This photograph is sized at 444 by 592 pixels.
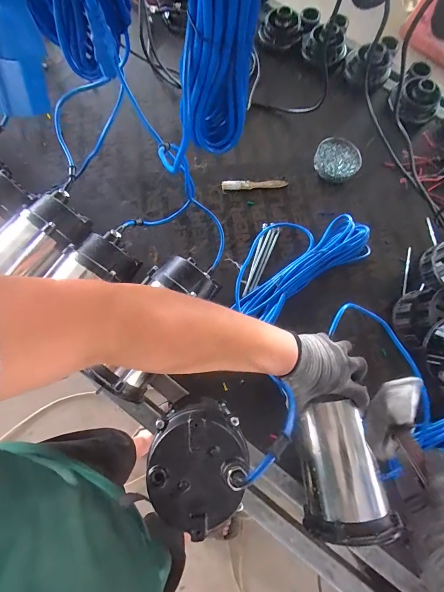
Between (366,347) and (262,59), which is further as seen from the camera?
(262,59)

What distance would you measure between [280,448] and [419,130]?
2.726 ft

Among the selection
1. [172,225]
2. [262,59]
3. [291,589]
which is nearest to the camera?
[172,225]

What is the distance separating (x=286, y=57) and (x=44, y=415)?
1.52 meters

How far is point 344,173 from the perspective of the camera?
714 mm

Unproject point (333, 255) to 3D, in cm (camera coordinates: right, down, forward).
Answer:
(23.3, -8.5, 62.6)

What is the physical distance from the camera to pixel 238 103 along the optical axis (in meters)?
0.32

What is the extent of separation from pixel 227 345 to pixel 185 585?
1.36 meters

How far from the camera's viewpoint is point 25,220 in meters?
0.54

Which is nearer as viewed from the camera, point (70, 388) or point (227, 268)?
point (227, 268)

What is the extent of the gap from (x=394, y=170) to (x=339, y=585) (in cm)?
84.0

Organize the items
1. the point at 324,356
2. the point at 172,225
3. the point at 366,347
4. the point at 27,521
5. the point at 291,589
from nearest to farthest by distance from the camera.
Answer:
the point at 27,521, the point at 324,356, the point at 366,347, the point at 172,225, the point at 291,589

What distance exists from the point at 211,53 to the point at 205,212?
1.417ft

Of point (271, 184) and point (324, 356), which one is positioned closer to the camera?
point (324, 356)

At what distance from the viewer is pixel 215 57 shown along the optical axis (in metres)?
0.26

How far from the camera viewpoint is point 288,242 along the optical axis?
67.9 cm

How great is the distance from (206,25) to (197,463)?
403 millimetres

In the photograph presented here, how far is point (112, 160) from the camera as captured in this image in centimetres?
76.9

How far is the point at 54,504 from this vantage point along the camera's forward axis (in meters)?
0.27

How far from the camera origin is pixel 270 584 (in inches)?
46.30

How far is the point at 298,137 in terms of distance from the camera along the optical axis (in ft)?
2.39

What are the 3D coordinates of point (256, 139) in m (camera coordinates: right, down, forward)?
(0.083, -0.376, 0.723)

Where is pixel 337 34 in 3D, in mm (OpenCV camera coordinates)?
(295, -668, 768)
